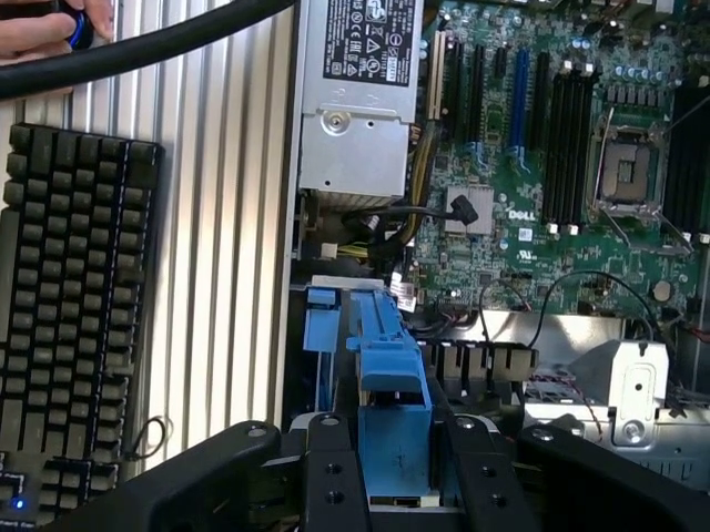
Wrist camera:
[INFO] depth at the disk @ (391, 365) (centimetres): 12.1
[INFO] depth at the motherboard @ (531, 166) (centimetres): 41.8
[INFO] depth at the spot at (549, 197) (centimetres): 42.0
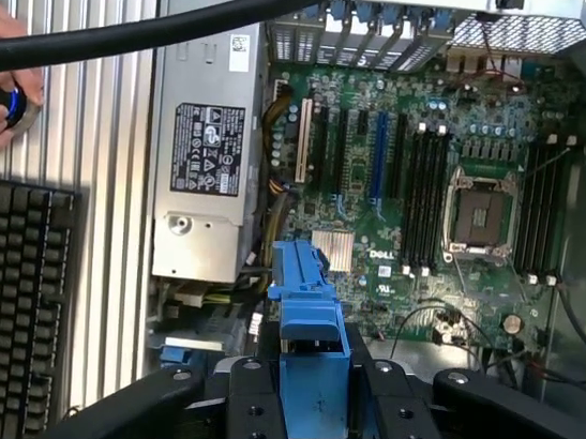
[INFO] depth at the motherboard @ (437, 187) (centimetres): 46.0
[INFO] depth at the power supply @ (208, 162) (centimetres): 30.8
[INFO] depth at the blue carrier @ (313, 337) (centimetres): 12.1
